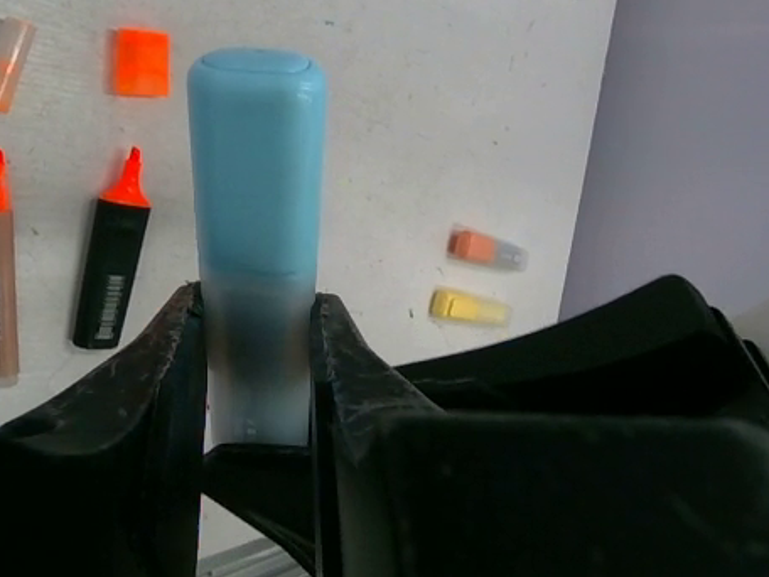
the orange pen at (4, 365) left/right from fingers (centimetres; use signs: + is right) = -12.3
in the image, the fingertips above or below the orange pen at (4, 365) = above
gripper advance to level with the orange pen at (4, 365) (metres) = 0.058
